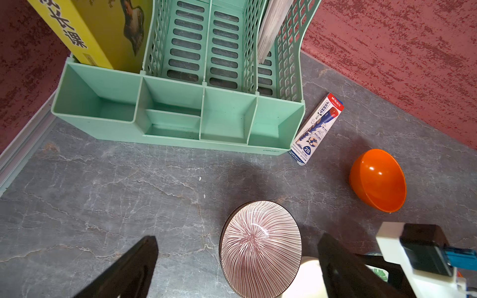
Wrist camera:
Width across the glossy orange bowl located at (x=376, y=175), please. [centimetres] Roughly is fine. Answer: 12 cm.
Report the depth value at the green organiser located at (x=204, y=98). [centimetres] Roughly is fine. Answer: 26 cm.
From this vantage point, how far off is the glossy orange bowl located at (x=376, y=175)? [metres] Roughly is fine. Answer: 0.36 m.
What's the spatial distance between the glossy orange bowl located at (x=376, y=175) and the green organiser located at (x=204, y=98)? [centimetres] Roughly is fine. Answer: 39 cm.
